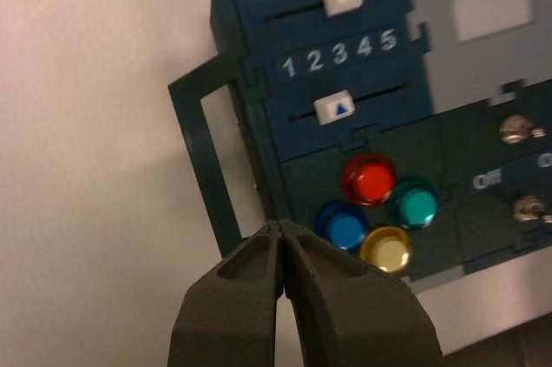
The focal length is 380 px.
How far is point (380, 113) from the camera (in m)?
0.22
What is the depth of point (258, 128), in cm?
21.3
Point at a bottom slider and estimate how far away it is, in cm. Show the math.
Pixel: (334, 108)
Endpoints: (317, 113), (352, 101)
Span in pixels = sqrt((352 - 317)**2 + (113 - 101)**2) = 37 px
Actual span ~ 2.0 cm
Distance from the camera = focal length * actual span / span in pixels = 380 * 2.0 / 37 = 20.5 cm
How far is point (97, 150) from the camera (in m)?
0.29
